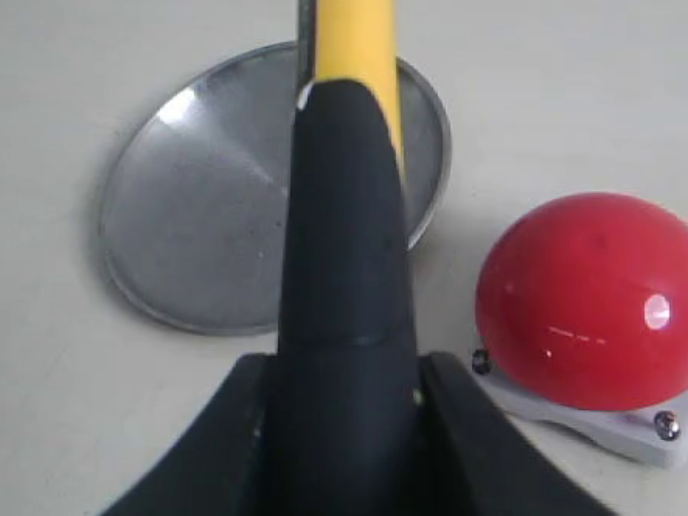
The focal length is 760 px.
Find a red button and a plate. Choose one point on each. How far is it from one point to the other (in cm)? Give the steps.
Red button: pixel (603, 302), depth ≈ 26.4 cm
Plate: pixel (210, 209), depth ≈ 43.2 cm
Offset across the image ≈ 16.6 cm
Depth offset = 43.2 - 26.4 = 16.8 cm
Straight-line distance = √(offset across the image² + depth offset²) = √(16.6² + 16.8²) = 23.6 cm
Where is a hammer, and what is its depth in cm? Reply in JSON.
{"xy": [345, 162], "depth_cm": 10.8}
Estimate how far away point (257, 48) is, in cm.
52.0
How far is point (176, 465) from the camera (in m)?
0.084
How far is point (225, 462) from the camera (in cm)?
8.4
